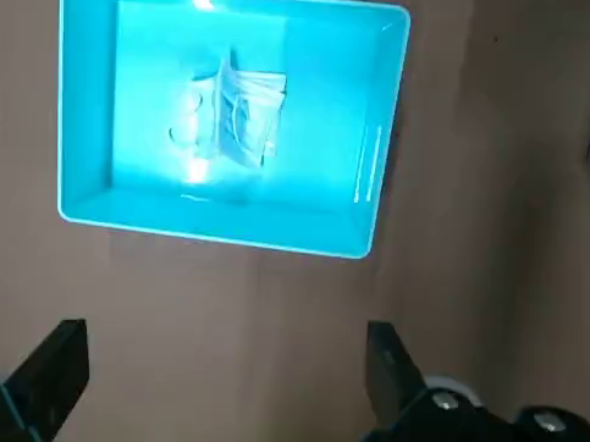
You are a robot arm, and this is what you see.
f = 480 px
Operator: What up/down adjustment of the end effector, in its own frame, centers it on the used mask at (x=241, y=114)? Measure in mm. Roughly is fine. Answer in a sentence.
Robot: On the wrist cam picture, the used mask at (x=241, y=114) is away from where the fingers aim, vertically, by 71 millimetres up.
Operator: How far in the gripper's pointing direction does the used mask at (x=241, y=114) lie beyond the fingertips? Measure in mm. Roughly is fine. Answer in a sentence.
Robot: The along-axis distance from the fingertips to the used mask at (x=241, y=114) works out to 390 millimetres.
